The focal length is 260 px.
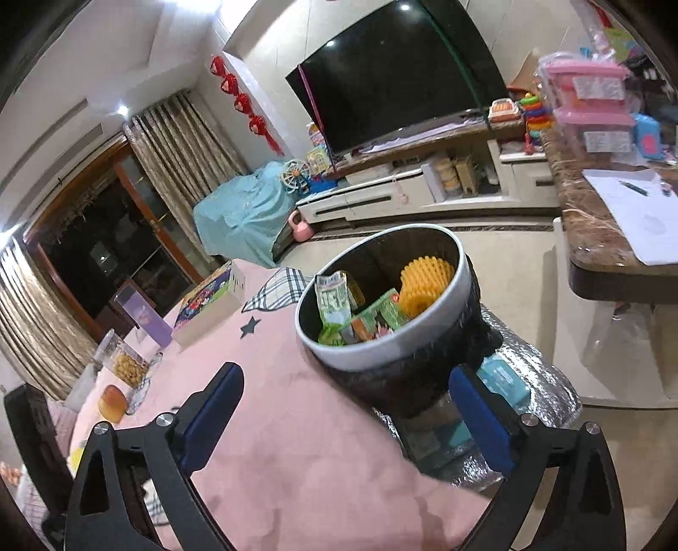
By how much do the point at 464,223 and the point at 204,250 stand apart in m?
2.366

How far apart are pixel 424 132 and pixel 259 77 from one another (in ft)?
5.009

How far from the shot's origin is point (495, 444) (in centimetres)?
6.5

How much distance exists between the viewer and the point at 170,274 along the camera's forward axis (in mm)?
3197

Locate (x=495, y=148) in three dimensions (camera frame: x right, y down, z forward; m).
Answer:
(0.639, -0.609, 0.856)

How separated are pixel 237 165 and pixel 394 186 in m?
2.078

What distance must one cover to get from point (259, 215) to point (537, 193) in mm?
1790

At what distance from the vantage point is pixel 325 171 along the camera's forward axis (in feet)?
5.520

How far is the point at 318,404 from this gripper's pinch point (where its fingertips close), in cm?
11.1

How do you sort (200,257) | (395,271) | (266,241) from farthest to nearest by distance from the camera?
1. (200,257)
2. (266,241)
3. (395,271)

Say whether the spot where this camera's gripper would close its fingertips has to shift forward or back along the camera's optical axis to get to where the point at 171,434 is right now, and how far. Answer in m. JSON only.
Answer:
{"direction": "back", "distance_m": 0.070}

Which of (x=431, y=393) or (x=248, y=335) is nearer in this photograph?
(x=431, y=393)

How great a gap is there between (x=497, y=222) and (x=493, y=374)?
3.096 ft

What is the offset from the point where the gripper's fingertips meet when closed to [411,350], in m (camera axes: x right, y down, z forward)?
(0.052, 0.011, 0.071)

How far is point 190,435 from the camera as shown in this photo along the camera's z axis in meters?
0.062

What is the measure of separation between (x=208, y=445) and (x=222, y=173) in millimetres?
2988

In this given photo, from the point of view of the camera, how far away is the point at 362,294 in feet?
1.143

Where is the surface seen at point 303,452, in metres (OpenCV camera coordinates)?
(-0.034, 0.133, 0.184)

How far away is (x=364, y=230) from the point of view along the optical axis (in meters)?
1.678

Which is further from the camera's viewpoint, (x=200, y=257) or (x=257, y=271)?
(x=200, y=257)

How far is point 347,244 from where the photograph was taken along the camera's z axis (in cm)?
165.5

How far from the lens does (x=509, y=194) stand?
3.000ft

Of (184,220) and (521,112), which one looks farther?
(184,220)

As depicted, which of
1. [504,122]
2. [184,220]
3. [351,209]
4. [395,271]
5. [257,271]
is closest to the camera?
[395,271]

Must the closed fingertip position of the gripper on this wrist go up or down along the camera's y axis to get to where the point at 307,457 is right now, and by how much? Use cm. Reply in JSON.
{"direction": "down", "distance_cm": 9.8}

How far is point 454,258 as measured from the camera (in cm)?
27.0

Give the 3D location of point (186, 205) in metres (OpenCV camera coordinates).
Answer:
(-1.610, -0.866, 2.202)
